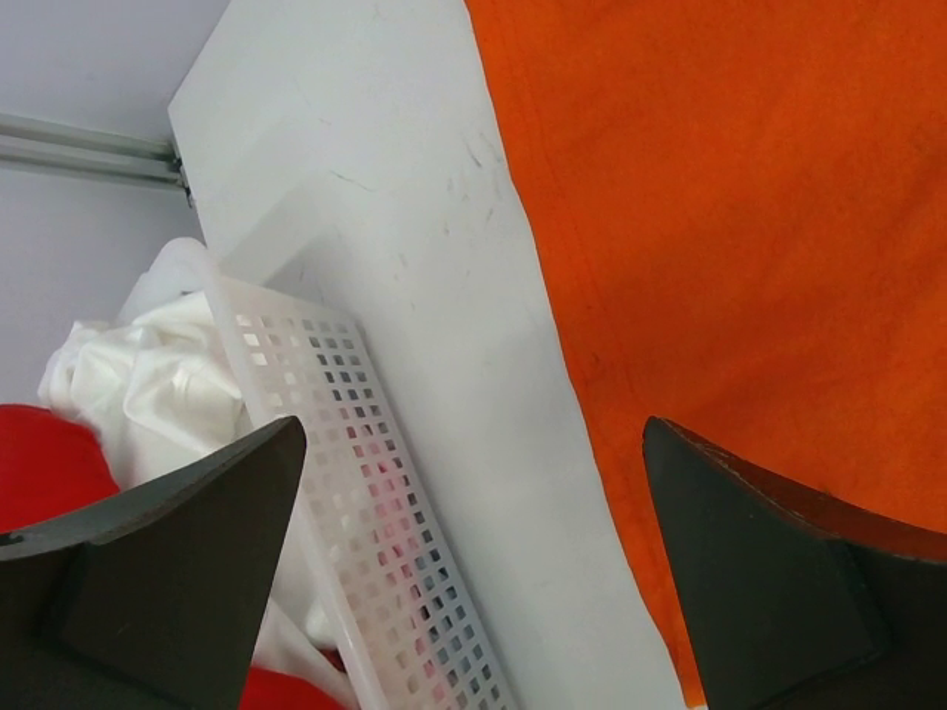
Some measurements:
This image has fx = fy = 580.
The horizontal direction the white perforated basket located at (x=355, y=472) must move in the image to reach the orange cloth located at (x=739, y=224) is right.
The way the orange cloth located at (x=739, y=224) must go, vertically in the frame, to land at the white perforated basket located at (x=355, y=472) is down.
